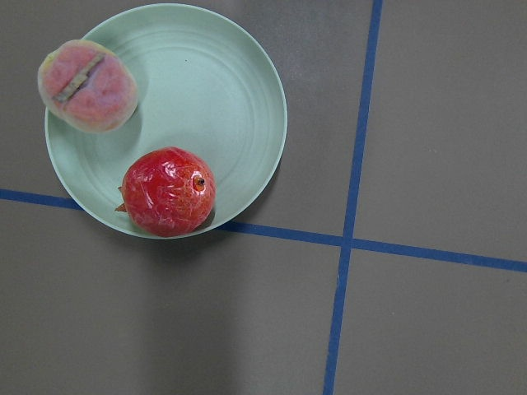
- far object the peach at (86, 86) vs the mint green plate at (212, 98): the mint green plate
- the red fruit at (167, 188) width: 77mm
